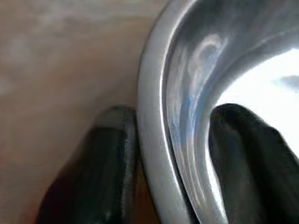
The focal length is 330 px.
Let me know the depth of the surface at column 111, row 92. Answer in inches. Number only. 5.7
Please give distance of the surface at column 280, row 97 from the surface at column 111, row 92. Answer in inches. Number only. 3.3
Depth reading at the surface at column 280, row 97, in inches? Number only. 6.4
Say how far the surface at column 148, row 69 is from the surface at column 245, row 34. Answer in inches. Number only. 2.8
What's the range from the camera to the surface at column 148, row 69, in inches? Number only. 4.1
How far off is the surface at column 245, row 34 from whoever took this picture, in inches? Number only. 6.1
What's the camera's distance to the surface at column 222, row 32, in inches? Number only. 5.7
